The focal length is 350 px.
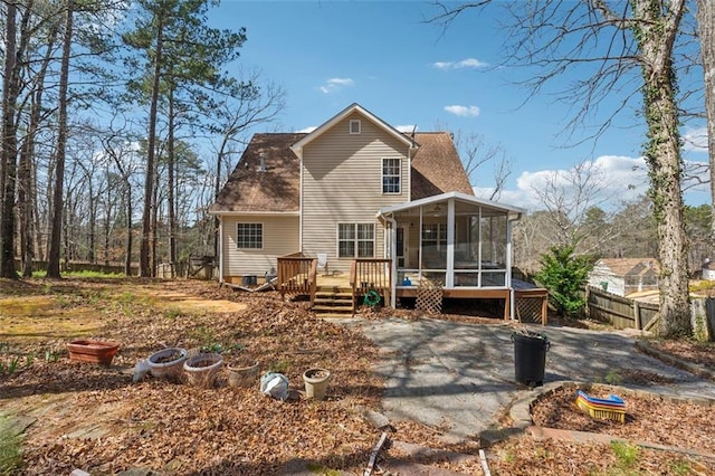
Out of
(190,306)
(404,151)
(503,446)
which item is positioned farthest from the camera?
(404,151)

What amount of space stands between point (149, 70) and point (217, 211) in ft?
28.0

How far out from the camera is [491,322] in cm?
988

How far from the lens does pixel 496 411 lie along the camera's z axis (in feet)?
14.3

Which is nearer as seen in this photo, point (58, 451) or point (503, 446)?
point (58, 451)

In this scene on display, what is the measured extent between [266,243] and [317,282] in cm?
421

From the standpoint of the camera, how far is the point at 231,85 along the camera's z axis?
18.0 m

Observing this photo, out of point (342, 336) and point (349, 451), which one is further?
point (342, 336)

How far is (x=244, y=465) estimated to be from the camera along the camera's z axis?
2885 millimetres

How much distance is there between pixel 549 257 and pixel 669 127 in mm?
5971

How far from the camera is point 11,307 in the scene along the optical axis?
8.25m

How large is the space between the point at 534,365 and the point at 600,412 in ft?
3.13

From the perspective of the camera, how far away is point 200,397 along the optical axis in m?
4.06

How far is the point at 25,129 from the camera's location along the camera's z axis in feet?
30.9

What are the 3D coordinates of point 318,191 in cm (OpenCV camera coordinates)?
(-153, -185, 1377)

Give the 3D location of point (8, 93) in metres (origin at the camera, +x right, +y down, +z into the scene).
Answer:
(-10.38, -4.30, 10.28)

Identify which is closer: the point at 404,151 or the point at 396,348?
the point at 396,348

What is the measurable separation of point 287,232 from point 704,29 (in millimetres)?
13194

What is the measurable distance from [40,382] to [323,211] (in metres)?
10.2

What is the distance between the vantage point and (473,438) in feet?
12.1

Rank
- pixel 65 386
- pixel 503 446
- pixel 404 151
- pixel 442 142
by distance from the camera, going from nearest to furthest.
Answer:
pixel 503 446
pixel 65 386
pixel 404 151
pixel 442 142

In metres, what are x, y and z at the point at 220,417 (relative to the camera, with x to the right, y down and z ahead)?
(-1.42, 1.86, 3.60)

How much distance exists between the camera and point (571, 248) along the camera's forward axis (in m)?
12.8
